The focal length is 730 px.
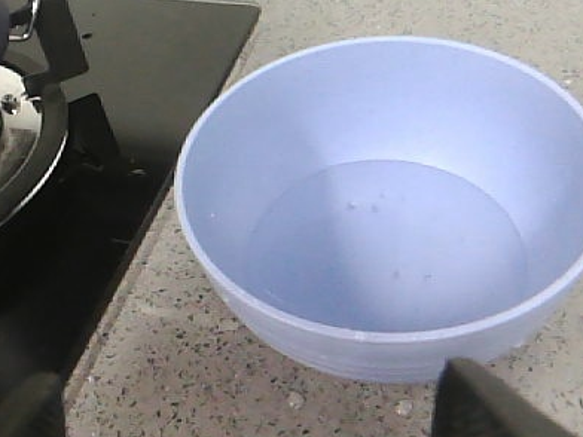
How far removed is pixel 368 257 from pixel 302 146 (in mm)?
58

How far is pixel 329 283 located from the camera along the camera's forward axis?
302 millimetres

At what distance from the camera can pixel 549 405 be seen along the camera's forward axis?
0.887 ft

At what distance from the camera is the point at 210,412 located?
27.8cm

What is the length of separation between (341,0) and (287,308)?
0.799 feet

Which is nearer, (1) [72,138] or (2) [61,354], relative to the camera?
(2) [61,354]

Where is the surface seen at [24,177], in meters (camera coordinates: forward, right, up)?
(0.356, -0.133, 0.020)

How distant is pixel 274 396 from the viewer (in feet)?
0.920

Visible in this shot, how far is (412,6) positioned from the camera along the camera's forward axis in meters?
0.450

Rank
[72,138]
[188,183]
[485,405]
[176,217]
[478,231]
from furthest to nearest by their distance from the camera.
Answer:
[72,138]
[176,217]
[478,231]
[188,183]
[485,405]

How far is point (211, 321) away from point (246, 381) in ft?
0.108

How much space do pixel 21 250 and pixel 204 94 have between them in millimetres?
134

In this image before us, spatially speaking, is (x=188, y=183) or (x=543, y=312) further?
(x=188, y=183)

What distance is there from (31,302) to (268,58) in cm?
19.9

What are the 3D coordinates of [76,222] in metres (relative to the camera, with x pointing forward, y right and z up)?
(0.346, -0.104, -0.002)

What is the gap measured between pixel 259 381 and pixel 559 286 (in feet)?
0.401

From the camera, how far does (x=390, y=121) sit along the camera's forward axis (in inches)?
12.73

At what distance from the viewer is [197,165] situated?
0.898 ft

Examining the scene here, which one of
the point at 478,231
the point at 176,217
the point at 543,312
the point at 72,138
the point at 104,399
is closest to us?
the point at 543,312

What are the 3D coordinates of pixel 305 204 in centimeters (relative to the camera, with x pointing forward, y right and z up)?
(32.3, 0.6, 0.6)

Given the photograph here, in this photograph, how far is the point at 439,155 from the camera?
32.3cm

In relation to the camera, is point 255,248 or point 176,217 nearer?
point 255,248

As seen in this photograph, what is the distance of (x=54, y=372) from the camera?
291mm
